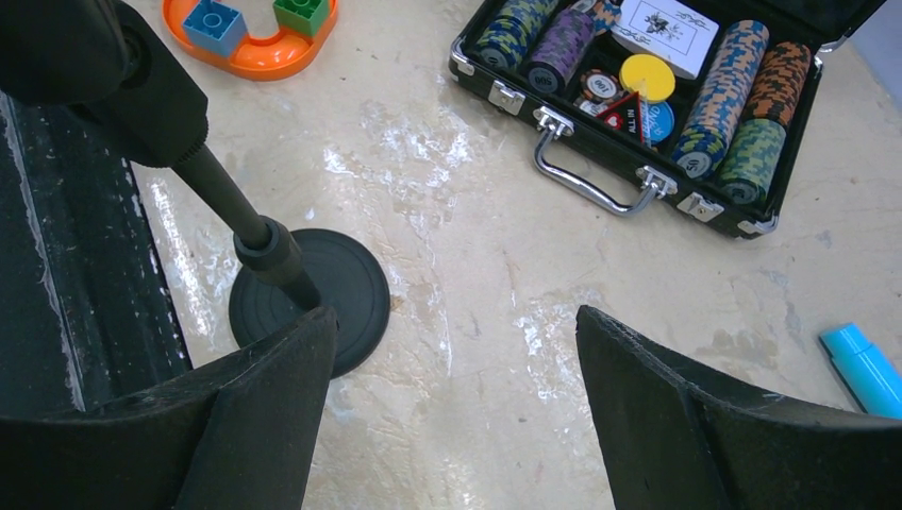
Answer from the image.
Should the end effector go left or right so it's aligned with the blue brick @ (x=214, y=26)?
left
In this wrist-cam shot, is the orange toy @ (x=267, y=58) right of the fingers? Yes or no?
no
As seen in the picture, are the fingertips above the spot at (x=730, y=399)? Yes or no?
yes
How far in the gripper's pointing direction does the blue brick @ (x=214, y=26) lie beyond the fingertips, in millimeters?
284 mm
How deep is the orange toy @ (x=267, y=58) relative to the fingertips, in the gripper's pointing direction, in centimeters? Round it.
29 cm
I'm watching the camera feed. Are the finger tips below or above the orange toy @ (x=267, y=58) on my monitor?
below
